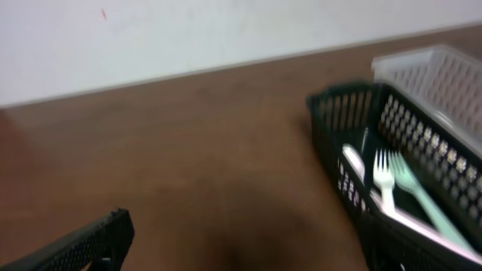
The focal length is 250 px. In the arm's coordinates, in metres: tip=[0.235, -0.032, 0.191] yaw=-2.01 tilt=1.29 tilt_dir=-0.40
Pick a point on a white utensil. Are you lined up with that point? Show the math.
White utensil: pixel (405, 180)
Where the gripper would land, going straight down: below the picture
Error right in the picture ≈ 0.192 m
Error up in the picture ≈ 0.148 m
Picture right, in the arm's axes = (cos(yaw), sin(yaw)) = (cos(-2.01), sin(-2.01)) = (-0.425, -0.905)
Picture up, in the arm's axes = (-sin(yaw), cos(yaw)) = (0.905, -0.425)
Move = error right × picture right + error up × picture up = 0.192 × (-0.425, -0.905) + 0.148 × (0.905, -0.425) = (0.052, -0.237) m
Goal = tip + move = (0.235, -0.032) + (0.052, -0.237) = (0.287, -0.269) m
Distance to move = √(0.052² + (-0.237)²) = 0.243 m
Lined up (within 0.02 m)? 0.243 ≥ 0.02, so no
